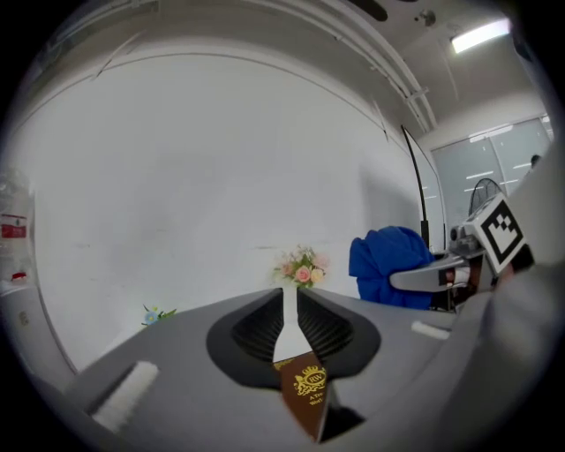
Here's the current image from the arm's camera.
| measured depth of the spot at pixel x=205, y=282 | 36.5 cm |
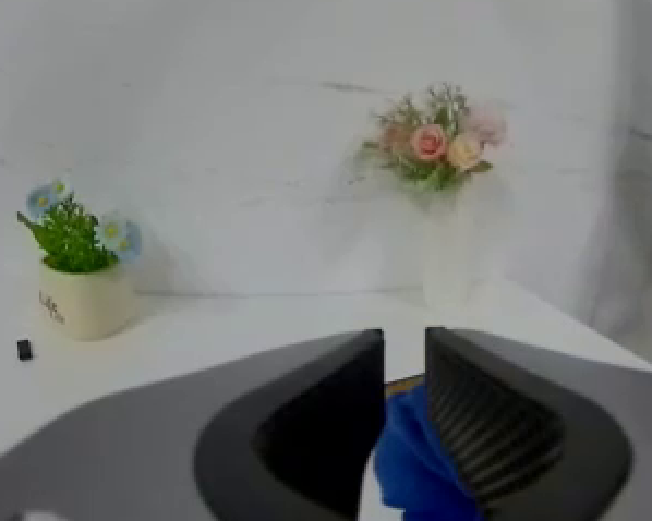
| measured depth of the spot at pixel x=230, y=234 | 45.9 cm |
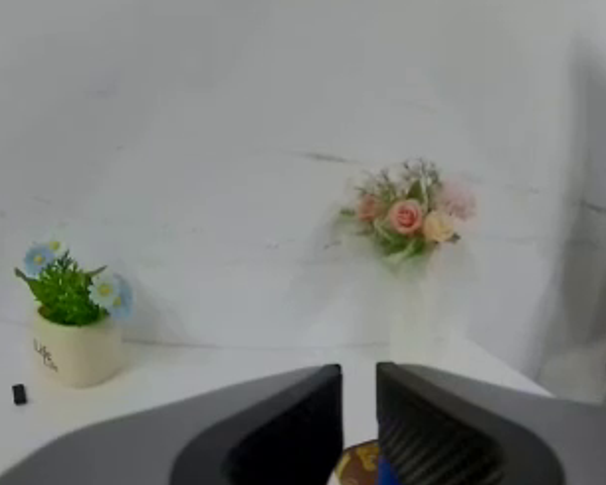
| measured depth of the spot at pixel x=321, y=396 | 9.6 cm |
